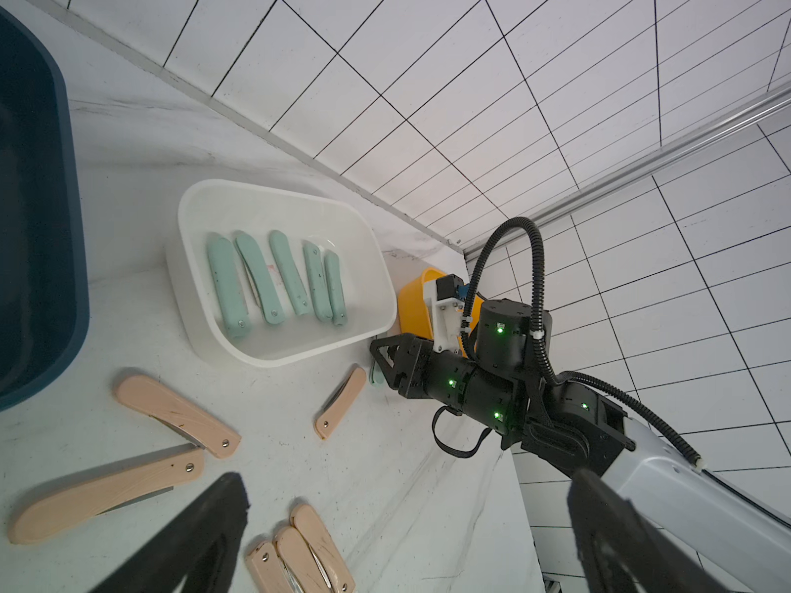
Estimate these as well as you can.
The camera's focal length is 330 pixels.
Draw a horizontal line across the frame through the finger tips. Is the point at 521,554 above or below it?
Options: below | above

below

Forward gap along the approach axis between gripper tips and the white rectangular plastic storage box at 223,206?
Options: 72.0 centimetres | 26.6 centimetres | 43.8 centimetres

26.6 centimetres

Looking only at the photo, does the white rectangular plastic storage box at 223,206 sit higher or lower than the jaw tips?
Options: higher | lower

higher

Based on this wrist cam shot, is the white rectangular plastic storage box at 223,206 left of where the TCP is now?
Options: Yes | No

Yes

